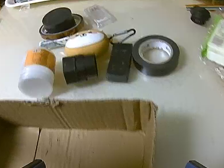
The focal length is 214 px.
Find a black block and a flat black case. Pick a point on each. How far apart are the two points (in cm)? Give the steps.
Black block: pixel (80, 68), depth ≈ 29.3 cm
Flat black case: pixel (119, 62), depth ≈ 31.2 cm
Gap across the image ≈ 5.6 cm
Depth gap = 31.2 - 29.3 = 1.9 cm
Total distance = √(gap across the image² + depth gap²) = √(5.6² + 1.9²) = 5.9 cm
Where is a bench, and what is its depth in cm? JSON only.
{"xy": [218, 129], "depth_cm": 26.0}
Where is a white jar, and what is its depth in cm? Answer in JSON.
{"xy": [38, 72], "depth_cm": 28.0}
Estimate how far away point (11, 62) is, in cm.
37.4
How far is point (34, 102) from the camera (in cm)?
22.9
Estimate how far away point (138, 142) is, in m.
0.260
